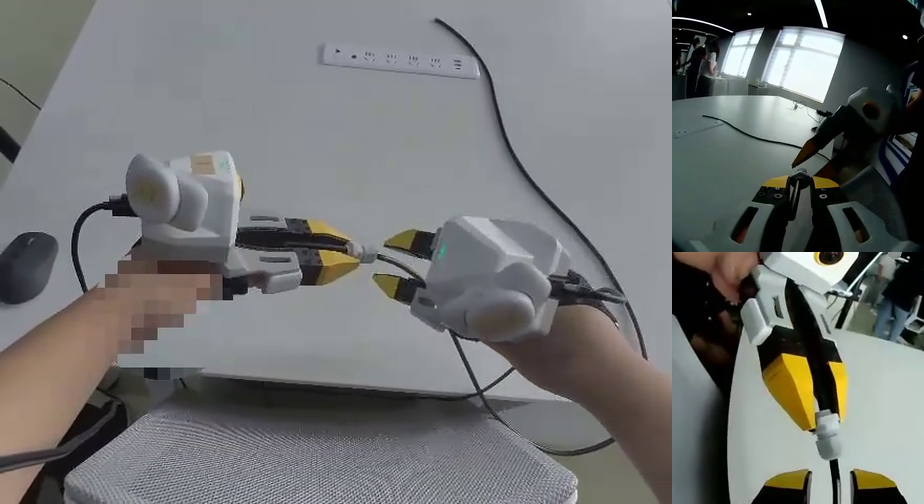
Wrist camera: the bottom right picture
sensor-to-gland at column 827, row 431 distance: 11 cm
